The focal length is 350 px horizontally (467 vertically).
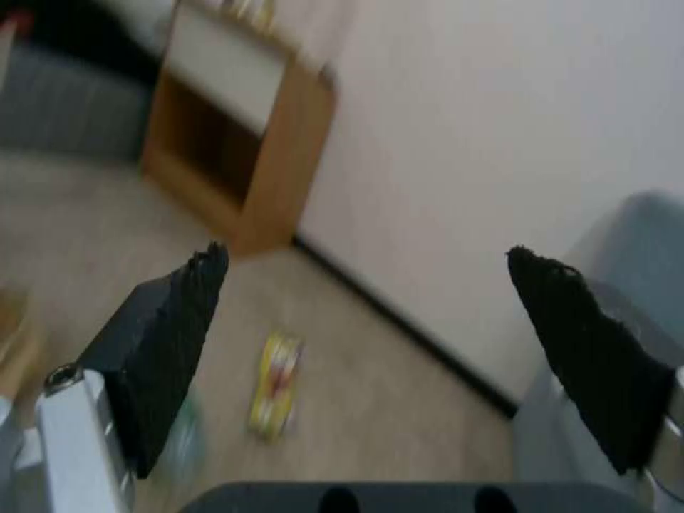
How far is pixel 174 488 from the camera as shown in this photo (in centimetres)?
42.3

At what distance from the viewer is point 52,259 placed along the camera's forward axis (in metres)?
0.66

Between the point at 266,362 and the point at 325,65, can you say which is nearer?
the point at 266,362

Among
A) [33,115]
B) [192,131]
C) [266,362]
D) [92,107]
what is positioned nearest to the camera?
[266,362]

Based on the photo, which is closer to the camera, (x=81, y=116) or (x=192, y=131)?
(x=81, y=116)

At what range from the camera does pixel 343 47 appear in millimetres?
1125

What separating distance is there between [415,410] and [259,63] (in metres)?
0.75

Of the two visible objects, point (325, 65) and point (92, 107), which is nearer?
point (92, 107)

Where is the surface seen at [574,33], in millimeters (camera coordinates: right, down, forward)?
(612, -445, 914)

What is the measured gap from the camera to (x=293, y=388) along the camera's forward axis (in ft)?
2.34

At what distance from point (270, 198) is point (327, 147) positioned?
0.26m

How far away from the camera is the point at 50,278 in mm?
619

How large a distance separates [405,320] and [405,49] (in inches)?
24.95

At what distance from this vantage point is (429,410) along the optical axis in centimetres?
87.8

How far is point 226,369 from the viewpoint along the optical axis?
2.179 feet

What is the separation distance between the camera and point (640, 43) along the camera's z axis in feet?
2.85

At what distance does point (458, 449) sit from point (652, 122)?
78.2 centimetres

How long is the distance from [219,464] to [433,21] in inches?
40.31

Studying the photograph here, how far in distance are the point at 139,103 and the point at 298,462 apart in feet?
3.10

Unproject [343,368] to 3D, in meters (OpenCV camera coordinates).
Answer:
(0.001, 0.206, 0.853)

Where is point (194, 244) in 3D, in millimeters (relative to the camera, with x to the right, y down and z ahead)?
(-400, -26, 927)

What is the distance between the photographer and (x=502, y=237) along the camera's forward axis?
39.33 inches

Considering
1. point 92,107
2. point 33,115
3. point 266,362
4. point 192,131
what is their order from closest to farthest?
point 266,362, point 33,115, point 92,107, point 192,131
